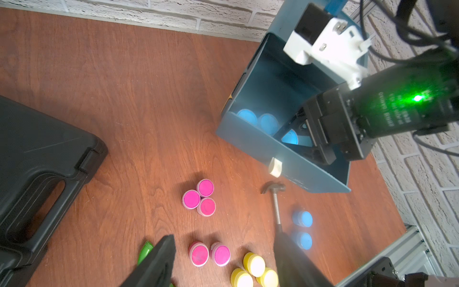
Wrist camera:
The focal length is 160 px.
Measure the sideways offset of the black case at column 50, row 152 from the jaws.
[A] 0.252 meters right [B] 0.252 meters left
B
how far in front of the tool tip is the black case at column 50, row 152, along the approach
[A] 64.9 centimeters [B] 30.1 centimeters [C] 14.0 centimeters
C
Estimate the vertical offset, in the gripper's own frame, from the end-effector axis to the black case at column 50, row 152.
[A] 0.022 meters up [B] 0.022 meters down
B
